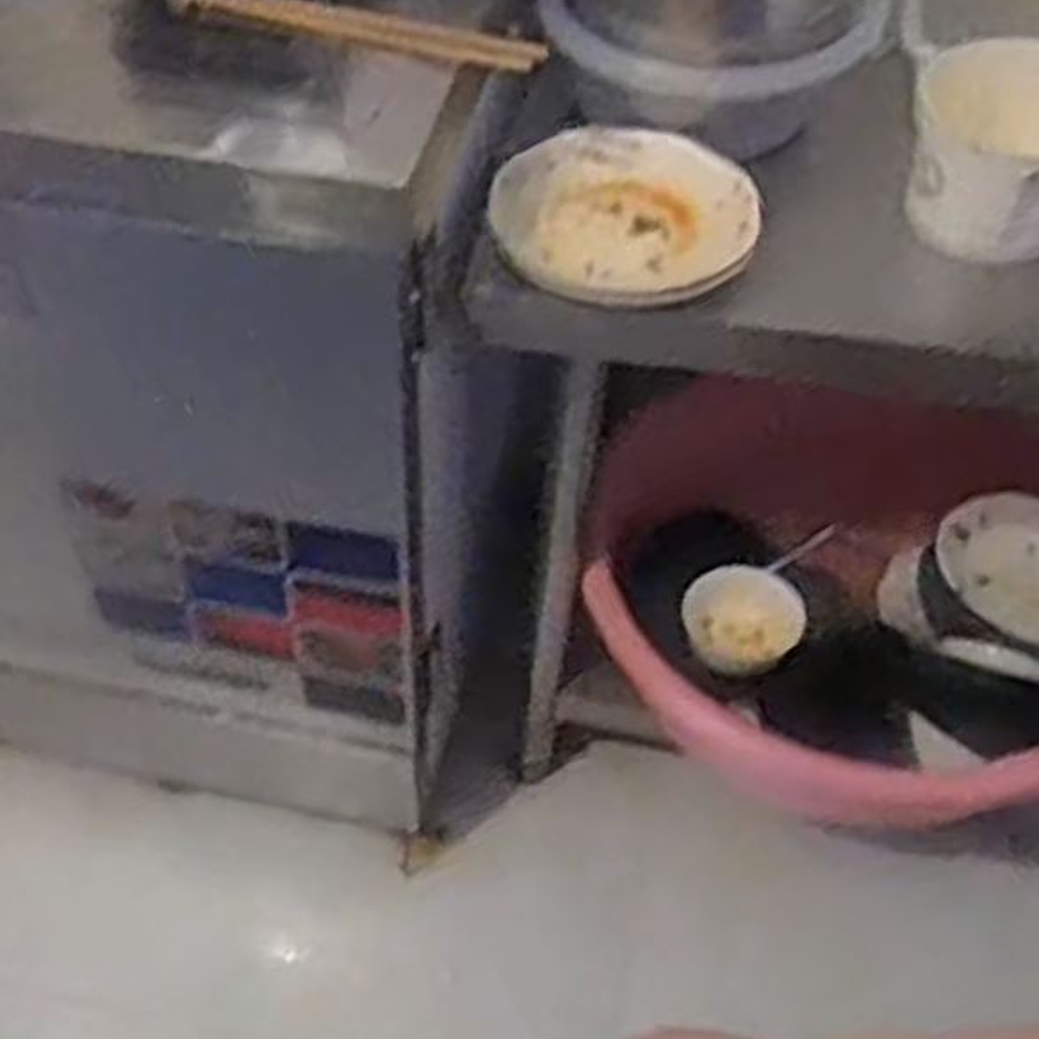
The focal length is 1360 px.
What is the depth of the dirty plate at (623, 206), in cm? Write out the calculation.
Edges: (486, 209), (762, 228)
Real span: about 20.5 cm
Apparent span = sqrt((762 - 486)^2 + (228 - 209)^2) = 277 px
Depth = focal length * real span / apparent span = 1360 * 20.5 / 277 = 100.6 cm
